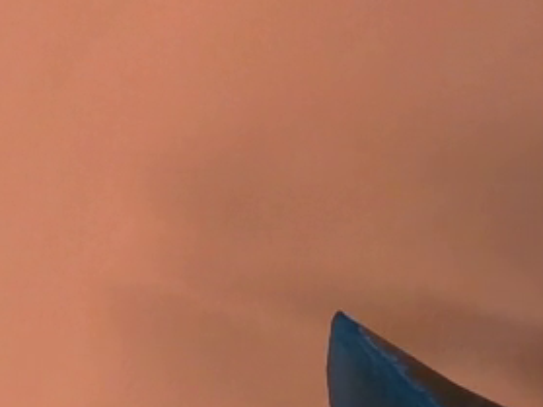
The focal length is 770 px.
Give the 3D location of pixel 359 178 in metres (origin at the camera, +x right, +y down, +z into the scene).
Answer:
(0.023, -0.007, 0.216)

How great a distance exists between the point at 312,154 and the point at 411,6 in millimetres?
45

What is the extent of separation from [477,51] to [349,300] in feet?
0.245

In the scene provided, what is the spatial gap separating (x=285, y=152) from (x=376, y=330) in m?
0.057

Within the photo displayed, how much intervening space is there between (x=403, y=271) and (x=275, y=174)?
0.045m

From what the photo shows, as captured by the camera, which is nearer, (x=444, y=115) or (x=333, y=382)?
(x=333, y=382)

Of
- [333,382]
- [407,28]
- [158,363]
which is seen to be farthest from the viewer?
[158,363]

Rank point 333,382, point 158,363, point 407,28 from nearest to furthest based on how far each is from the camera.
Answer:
point 333,382
point 407,28
point 158,363

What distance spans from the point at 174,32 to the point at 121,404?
0.114 m

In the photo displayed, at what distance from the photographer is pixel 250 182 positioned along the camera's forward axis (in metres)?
0.218

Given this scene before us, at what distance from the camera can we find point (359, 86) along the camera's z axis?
211 mm

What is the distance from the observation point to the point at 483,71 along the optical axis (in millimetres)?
209

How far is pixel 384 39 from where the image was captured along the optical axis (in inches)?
8.21

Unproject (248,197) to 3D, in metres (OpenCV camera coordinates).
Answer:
(-0.007, -0.001, 0.219)

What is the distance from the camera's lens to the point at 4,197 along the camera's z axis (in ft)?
0.731

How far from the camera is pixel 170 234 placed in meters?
0.223

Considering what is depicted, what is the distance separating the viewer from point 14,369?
0.770 ft

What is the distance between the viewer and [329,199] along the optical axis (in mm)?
218

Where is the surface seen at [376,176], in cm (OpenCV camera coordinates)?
(2.8, -0.7, 21.6)

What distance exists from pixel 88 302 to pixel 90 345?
14 mm

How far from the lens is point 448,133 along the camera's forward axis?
8.37 inches

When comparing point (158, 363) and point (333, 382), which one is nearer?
point (333, 382)
